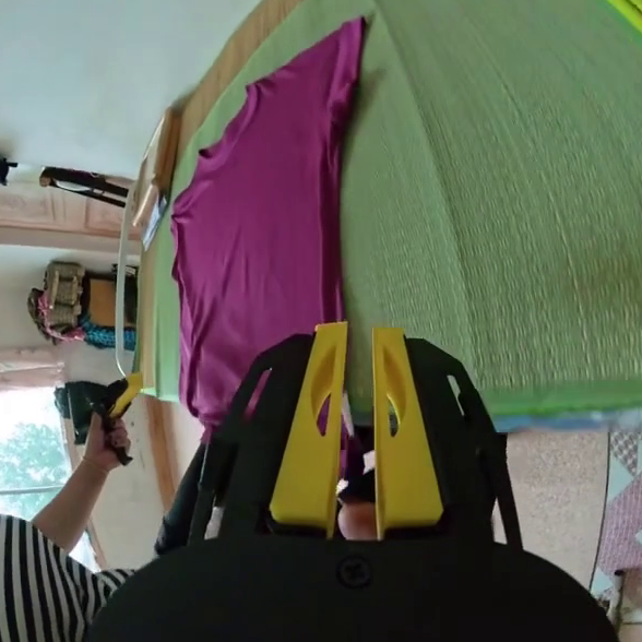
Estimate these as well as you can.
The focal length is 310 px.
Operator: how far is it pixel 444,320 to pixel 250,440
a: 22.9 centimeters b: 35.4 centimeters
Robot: a
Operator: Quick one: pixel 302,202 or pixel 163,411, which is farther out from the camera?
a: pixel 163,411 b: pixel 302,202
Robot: a
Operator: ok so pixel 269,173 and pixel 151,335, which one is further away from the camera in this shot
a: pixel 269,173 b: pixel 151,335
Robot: b
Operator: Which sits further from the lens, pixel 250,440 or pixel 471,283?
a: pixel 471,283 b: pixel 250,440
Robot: a
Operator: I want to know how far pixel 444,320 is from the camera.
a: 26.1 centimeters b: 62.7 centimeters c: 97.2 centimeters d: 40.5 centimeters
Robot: a
